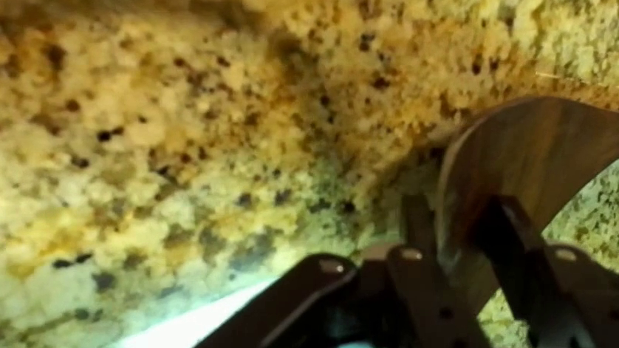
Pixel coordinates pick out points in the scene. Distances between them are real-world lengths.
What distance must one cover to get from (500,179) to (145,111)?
0.112 metres

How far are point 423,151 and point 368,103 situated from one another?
0.030 meters

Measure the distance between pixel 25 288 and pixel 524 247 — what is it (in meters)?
0.123

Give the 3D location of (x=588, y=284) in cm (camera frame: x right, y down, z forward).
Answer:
(5.8, 2.3, 10.7)

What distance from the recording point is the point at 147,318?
6.10 inches

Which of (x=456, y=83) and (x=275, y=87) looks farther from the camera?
(x=456, y=83)

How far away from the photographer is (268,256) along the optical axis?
0.552 ft

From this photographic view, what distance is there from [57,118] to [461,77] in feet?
0.411

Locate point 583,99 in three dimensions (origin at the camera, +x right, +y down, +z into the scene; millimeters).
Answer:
(117, -32, 221)

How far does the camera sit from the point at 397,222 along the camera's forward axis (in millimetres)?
190

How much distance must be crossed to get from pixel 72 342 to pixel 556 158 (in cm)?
16.9

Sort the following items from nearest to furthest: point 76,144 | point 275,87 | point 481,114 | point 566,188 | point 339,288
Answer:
point 339,288, point 76,144, point 275,87, point 481,114, point 566,188

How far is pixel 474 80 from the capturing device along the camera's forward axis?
0.622ft

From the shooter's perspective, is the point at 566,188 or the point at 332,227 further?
the point at 566,188

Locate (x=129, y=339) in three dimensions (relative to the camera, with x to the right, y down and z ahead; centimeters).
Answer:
(-4.9, 4.6, 15.4)

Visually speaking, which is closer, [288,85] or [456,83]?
[288,85]

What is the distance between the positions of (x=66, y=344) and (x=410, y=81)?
0.125 m

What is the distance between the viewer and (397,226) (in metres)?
0.190

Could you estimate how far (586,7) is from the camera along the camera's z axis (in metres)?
0.207

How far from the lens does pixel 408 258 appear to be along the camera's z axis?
0.119 meters

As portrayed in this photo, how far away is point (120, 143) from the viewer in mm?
139

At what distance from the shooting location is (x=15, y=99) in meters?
0.127

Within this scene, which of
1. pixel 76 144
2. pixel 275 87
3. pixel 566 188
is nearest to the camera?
pixel 76 144
